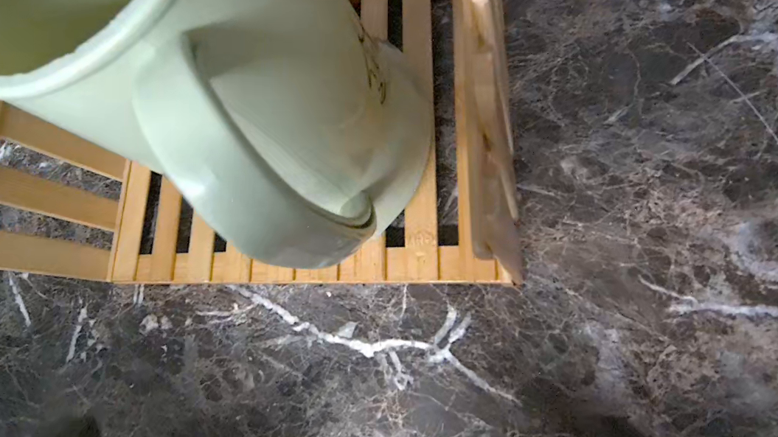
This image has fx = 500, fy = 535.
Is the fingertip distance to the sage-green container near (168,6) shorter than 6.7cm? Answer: no
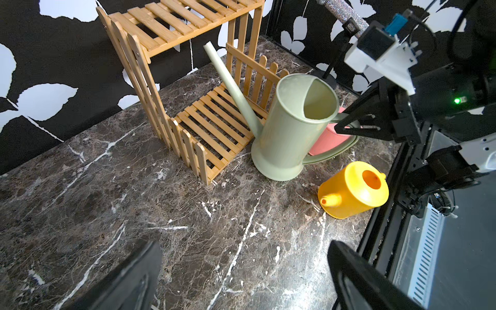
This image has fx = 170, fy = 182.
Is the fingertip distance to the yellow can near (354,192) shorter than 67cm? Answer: yes
